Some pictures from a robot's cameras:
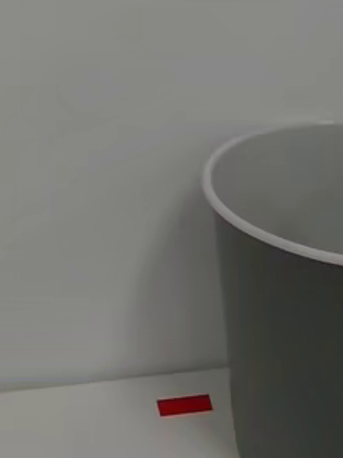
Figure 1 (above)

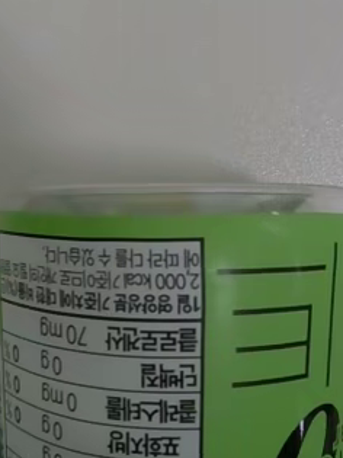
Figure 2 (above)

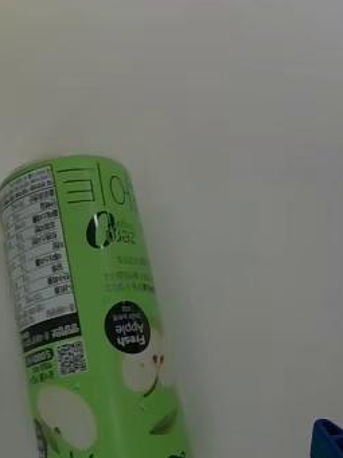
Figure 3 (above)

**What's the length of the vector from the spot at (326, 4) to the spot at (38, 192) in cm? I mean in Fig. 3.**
Roughly 19.2 centimetres in a straight line.

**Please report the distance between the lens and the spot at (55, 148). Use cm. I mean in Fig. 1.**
About 44.1 centimetres from the camera.

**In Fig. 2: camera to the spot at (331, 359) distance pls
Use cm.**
That's 7.8 centimetres.

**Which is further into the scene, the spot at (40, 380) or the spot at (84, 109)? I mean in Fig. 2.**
I'd go with the spot at (84, 109).

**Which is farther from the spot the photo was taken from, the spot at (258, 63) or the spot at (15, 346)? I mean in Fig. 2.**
Looks like the spot at (258, 63).

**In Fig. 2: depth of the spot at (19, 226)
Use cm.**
8.0 centimetres or so.

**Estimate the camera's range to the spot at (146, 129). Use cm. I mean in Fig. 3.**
29.2 centimetres.

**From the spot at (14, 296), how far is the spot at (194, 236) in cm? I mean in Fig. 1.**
Roughly 15.6 centimetres in a straight line.

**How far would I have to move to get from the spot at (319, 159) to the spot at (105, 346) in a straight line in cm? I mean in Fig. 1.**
~24.4 centimetres

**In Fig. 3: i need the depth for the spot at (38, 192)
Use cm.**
Estimated at 21.8 centimetres.

